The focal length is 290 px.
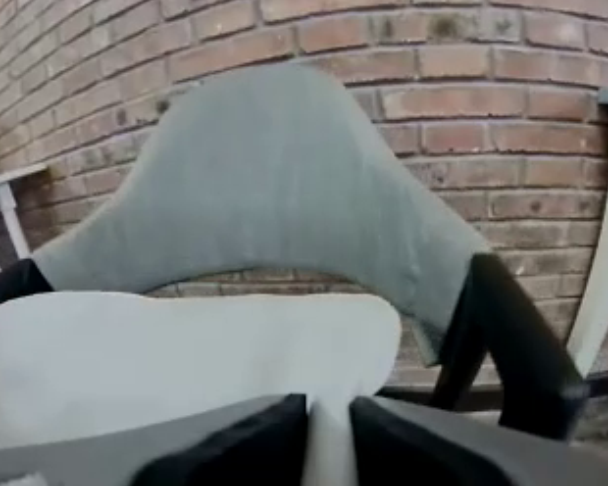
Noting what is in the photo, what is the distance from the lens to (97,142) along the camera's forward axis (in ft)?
1.90

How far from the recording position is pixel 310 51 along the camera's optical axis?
0.43 meters

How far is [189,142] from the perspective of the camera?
14.82 inches

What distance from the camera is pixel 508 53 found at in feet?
1.18

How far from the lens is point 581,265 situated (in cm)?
45.1

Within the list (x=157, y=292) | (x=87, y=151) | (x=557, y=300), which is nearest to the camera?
(x=557, y=300)

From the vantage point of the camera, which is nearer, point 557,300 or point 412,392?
point 557,300

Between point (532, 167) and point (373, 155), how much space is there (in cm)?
34.6

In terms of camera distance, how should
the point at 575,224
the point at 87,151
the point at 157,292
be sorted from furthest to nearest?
the point at 157,292 → the point at 87,151 → the point at 575,224

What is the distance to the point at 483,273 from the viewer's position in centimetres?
14.9

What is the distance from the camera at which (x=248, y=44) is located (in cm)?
44.4

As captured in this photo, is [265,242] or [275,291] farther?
[275,291]

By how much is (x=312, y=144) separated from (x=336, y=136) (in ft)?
0.10

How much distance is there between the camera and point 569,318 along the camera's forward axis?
497mm

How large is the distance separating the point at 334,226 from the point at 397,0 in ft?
1.22

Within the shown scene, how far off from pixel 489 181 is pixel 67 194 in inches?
37.30

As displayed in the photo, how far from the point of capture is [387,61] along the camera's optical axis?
0.41m

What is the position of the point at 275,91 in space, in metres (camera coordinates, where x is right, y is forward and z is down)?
(-0.036, 0.345, -0.188)

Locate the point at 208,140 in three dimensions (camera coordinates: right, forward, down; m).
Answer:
(-0.126, 0.374, -0.136)

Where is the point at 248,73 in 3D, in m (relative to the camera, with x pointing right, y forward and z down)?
(-0.075, 0.359, -0.223)

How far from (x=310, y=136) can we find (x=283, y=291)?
0.37 meters

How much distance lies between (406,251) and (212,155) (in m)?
0.28

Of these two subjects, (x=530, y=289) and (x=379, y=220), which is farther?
(x=530, y=289)
